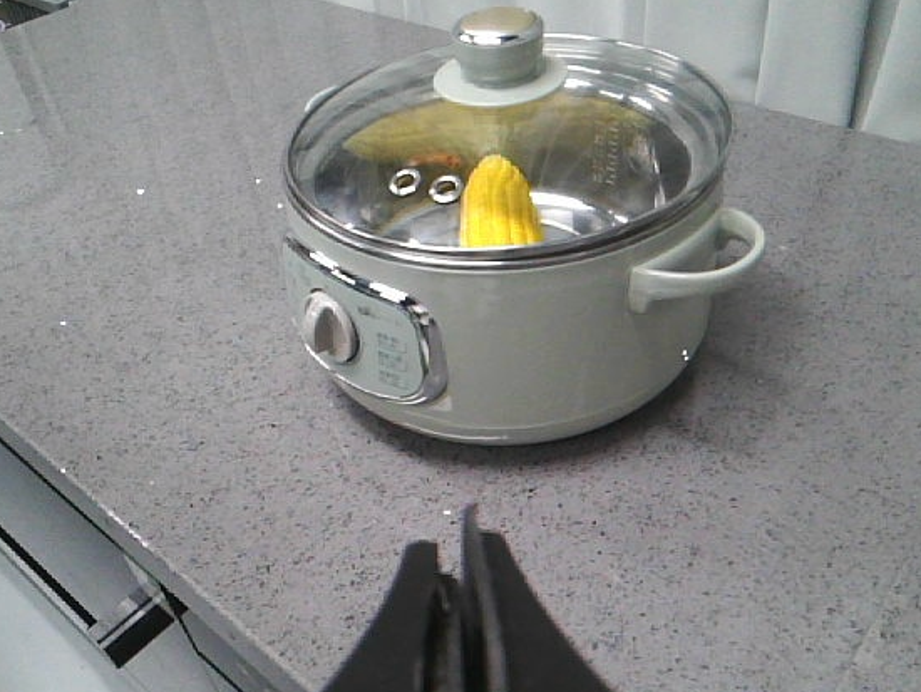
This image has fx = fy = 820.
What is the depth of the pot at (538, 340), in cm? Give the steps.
Actual size ~ 22.8 cm
Edge pixels: (288, 289), (722, 168)
Size in pixels = sqrt((722 - 288)**2 + (289 - 168)**2) = 451 px
Distance = focal length * actual size / size in pixels = 820 * 22.8 / 451 = 41.5 cm
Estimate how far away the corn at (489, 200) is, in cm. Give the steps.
Actual size ~ 4.1 cm
Edge pixels: (462, 202), (529, 199)
Size in pixels = sqrt((529 - 462)**2 + (202 - 199)**2) = 67 px
Distance = focal length * actual size / size in pixels = 820 * 4.1 / 67 = 50.2 cm
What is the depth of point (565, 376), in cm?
40.5
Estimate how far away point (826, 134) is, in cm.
69.7
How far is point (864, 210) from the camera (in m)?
0.61
